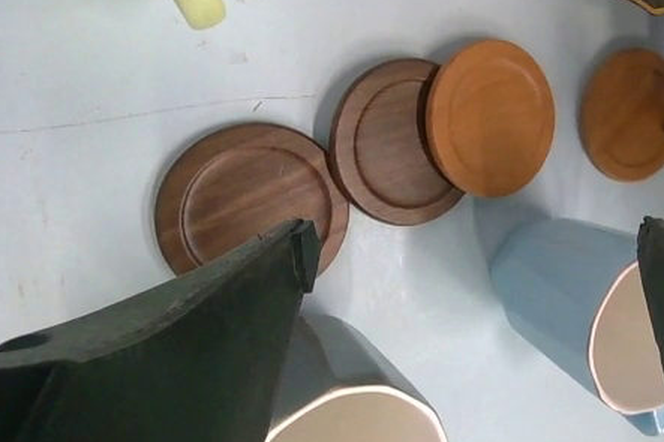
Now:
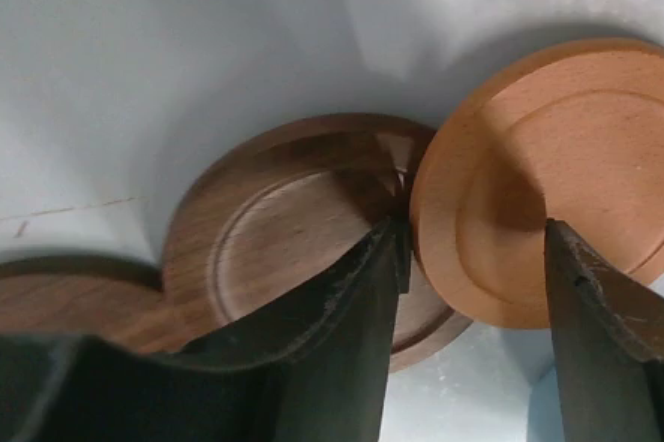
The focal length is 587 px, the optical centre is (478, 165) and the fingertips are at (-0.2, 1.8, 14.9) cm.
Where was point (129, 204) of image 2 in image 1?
[311, 99]
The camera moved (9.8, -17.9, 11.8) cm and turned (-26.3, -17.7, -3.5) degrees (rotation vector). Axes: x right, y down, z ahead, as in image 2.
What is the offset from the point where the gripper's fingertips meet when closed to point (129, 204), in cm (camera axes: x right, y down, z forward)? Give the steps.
Match in image 1: (311, 99)
Lens distortion: small
With the camera's turn undone = (311, 99) rotated by (26.3, 17.7, 3.5) degrees = (501, -211)
Shift in y = -211 − 204 = -415 px
Pixels from centre = -211 − 165 = -376 px
Depth = (focal length × move down − pixels from centre × move ahead) / shift = (587 × (-17.9) − (-376) × 11.8) / (-415) = (-10507.3 − (-4436.8)) / (-415) = -6070.5 / (-415) = 14.6 cm
Right of the camera = (x − centre x) × depth / focal length = (129 − 478) × 14.6 / 587 = -8.7 cm
Down from the camera = (y − centre y) × depth / focal length = (204 − 165) × 14.6 / 587 = 1.0 cm
From the fingertips = (right, down, depth) − fingertips = (-8.7, 1.0, 14.6) − (-0.2, 1.8, 14.9) = (-8.5, -0.8, -0.3) cm
Is that point where the fingertips would close? no
